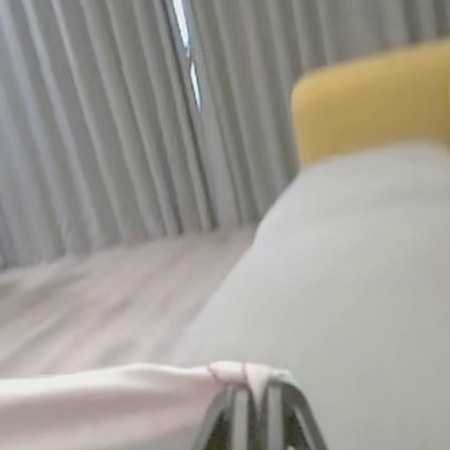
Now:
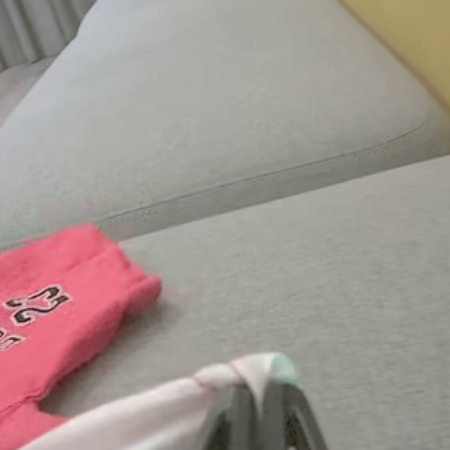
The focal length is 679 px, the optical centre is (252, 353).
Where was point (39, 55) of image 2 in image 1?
[213, 225]
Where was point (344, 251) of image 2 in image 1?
out of view
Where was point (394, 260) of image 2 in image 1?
out of view
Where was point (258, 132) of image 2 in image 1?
out of view
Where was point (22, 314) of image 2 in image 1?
out of view
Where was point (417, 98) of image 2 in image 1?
out of view
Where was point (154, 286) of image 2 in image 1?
out of view
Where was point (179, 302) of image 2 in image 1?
out of view
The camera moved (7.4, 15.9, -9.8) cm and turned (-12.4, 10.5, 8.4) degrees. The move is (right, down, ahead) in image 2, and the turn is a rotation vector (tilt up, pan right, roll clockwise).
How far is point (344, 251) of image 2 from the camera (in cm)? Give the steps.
Same point in image 1: out of view, so can't triangulate
Estimated depth ≈ 36.4 cm
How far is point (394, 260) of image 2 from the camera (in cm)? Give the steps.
Same point in image 1: out of view, so can't triangulate
Estimated depth ≈ 34.5 cm
